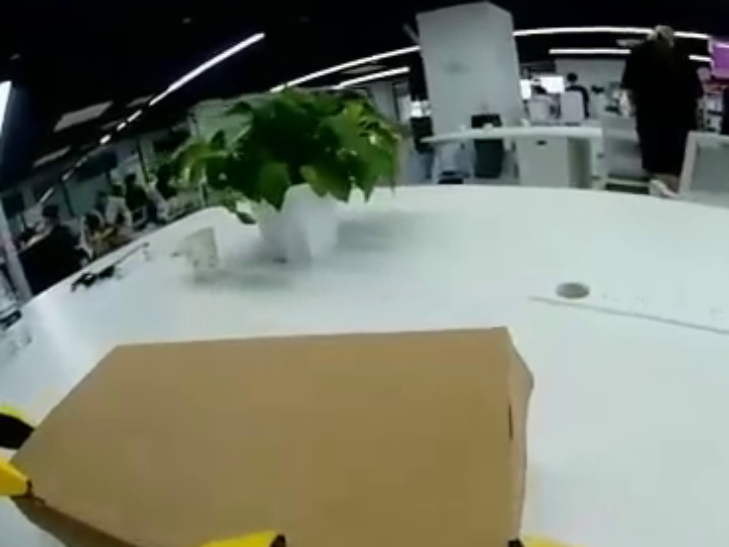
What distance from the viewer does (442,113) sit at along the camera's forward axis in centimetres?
529.0

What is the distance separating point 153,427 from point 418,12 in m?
6.094

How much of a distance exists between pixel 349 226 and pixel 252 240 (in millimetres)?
246

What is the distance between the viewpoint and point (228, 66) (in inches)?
215.98

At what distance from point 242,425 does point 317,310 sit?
0.346 meters

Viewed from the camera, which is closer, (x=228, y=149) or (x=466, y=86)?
(x=228, y=149)

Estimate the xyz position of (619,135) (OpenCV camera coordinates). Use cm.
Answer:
(172.2, -103.8, 243.3)

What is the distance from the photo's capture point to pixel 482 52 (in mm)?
4874

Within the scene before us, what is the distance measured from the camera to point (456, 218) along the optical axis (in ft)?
2.591

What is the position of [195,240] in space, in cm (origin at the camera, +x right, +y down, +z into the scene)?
(-31.4, -6.9, 73.9)

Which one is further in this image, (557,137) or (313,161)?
(557,137)

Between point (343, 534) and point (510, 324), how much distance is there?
0.326 meters

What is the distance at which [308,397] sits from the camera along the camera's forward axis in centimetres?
16.7

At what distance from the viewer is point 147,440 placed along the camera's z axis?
0.161 meters

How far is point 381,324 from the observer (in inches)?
17.28

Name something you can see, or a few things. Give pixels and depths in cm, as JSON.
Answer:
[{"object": "potted plant", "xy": [298, 165], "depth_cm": 61.2}, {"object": "box", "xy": [304, 440], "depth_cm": 14.3}]

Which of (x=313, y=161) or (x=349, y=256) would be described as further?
(x=349, y=256)

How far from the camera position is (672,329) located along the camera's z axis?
32.2 cm
